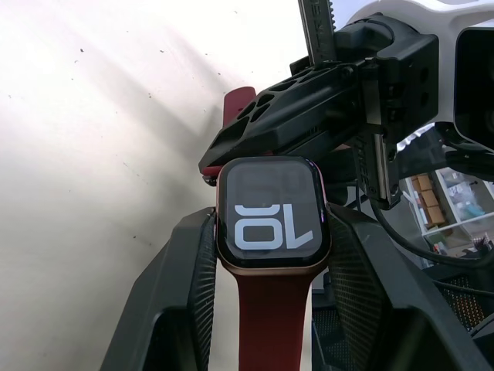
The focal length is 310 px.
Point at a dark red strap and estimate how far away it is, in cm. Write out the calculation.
Pixel: (273, 301)
Edges: (240, 323), (303, 323)
Size in pixels = 303 − 240 = 63 px
True size ≈ 1.9 cm
Depth = focal length × true size ÷ size in pixels = 310 × 1.9 ÷ 63 = 9.3 cm
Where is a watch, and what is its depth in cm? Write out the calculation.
Pixel: (273, 237)
Edges: (222, 263), (326, 263)
Size in pixels = 326 − 222 = 104 px
True size ≈ 2.9 cm
Depth = focal length × true size ÷ size in pixels = 310 × 2.9 ÷ 104 = 8.6 cm
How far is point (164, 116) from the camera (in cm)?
18.8
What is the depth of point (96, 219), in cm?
13.2
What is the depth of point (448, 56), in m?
0.116
